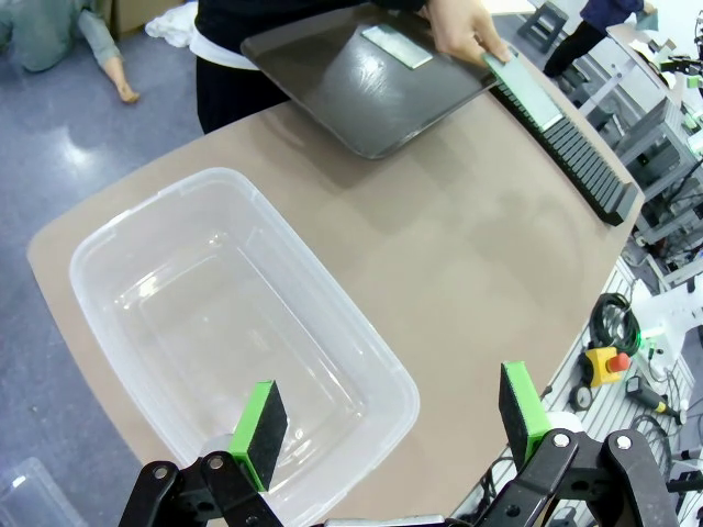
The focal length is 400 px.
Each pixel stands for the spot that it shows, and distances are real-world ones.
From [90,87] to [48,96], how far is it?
232mm

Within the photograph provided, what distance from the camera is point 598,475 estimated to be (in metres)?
0.095

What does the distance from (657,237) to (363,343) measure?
2.676 meters

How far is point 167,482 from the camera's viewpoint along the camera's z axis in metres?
0.096

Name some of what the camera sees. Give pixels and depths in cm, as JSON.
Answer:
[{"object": "yellow emergency-stop box", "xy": [605, 362], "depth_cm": 70.5}]

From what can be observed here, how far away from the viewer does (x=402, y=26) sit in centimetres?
66.9

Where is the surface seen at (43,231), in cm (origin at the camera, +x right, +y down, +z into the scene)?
(-39.5, -4.9, 40.2)

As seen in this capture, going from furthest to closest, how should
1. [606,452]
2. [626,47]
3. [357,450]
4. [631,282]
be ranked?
[626,47] → [631,282] → [357,450] → [606,452]

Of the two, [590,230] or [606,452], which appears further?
[590,230]

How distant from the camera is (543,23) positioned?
2.839 meters

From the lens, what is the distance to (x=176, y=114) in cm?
156.6

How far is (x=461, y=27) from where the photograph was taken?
43.7 cm

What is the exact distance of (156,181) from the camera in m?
0.477

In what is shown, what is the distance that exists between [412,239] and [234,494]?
19.60 inches

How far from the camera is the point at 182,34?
65.67 inches

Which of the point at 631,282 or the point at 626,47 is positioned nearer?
the point at 631,282

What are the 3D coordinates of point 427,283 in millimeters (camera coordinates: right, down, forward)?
(105, 20, 546)

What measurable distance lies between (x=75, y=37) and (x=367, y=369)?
2.300m
